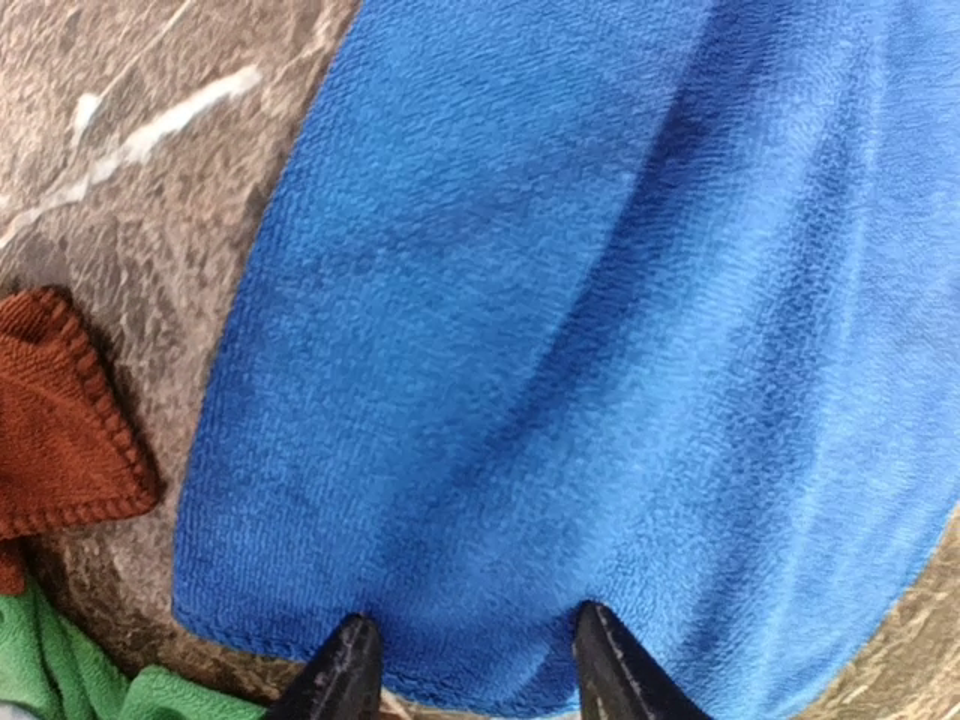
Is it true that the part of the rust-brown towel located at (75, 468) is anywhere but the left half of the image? no
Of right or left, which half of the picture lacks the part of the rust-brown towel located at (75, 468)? right
